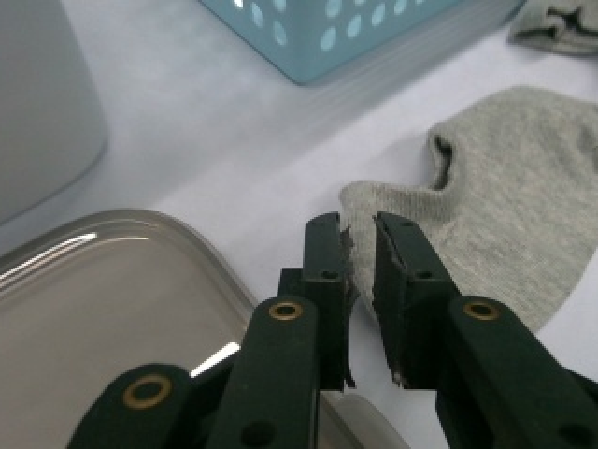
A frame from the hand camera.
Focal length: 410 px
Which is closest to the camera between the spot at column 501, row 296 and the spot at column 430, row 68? The spot at column 501, row 296.
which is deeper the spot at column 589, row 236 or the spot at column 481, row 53 The spot at column 481, row 53.
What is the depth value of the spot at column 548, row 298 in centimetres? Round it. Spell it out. Fourteen centimetres.
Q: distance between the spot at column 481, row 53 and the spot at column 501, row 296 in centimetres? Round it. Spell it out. Fourteen centimetres.
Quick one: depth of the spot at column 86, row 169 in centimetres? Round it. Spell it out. Fifteen centimetres.
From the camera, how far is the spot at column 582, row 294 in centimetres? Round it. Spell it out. Fourteen centimetres.
